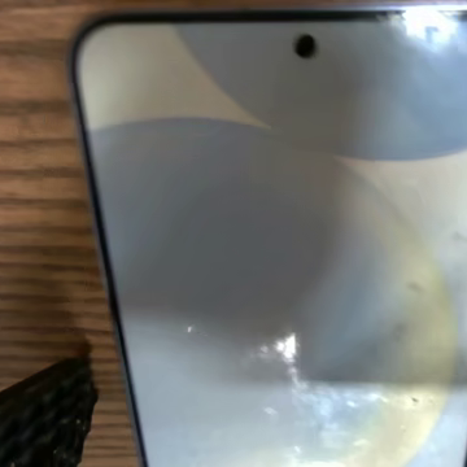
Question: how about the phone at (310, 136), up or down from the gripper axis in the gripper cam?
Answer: up

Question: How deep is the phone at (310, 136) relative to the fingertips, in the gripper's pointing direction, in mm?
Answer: 7 mm

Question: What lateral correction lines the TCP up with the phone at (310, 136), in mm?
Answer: 4 mm to the right

